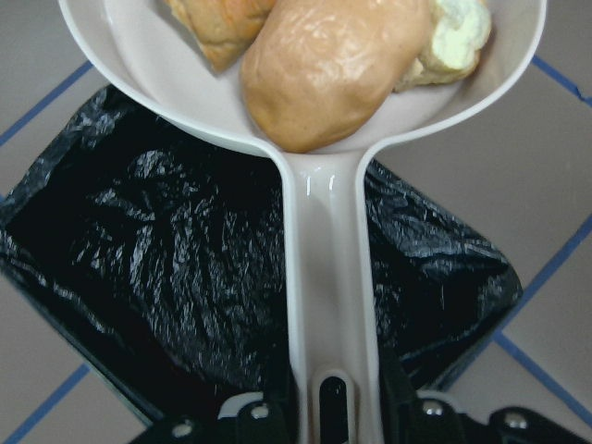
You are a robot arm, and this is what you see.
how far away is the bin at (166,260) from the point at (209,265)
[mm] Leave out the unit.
37
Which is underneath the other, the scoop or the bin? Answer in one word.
Bin
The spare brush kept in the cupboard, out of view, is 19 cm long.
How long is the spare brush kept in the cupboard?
The spare brush is 19 cm long.
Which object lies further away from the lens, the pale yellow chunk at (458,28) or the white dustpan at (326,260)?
pale yellow chunk
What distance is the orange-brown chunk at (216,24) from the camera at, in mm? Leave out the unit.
219
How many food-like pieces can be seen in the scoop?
There are three food-like pieces in the scoop.
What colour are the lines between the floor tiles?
The lines between the floor tiles are blue.
